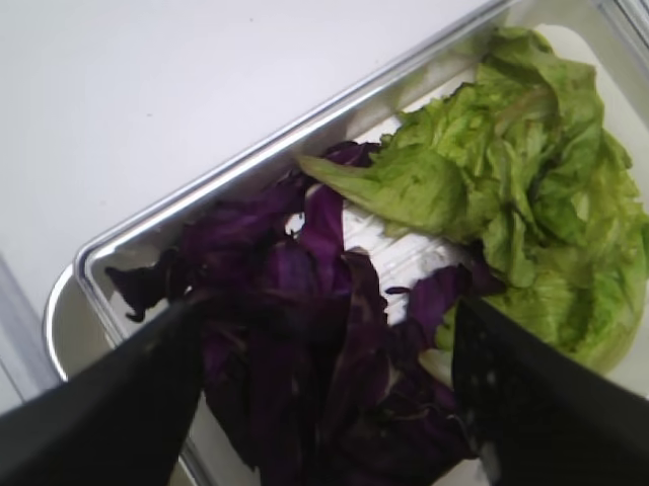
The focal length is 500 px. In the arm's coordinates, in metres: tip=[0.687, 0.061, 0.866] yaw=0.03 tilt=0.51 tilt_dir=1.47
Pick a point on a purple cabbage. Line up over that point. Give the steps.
Purple cabbage: pixel (304, 334)
Going straight down, the gripper lands at: (318, 322)
Gap right in the picture ≈ -0.004 m
Gap up in the picture ≈ -0.004 m
Picture right, in the arm's axes = (cos(yaw), sin(yaw)) = (cos(0.03), sin(0.03)) = (1.000, 0.030)
Picture up, in the arm's axes = (-sin(yaw), cos(yaw)) = (-0.030, 1.000)
Move = gap right * picture right + gap up * picture up = -0.004 * (1.000, 0.030) + (-0.004) * (-0.030, 1.000) = (-0.004, -0.004) m
New position = tip + move = (0.687, 0.061) + (-0.004, -0.004) = (0.683, 0.057) m
Distance to move = sqrt((-0.004)^2 + (-0.004)^2) = 0.006 m
Lined up already (within 0.02 m)? 0.006 < 0.02, so yes
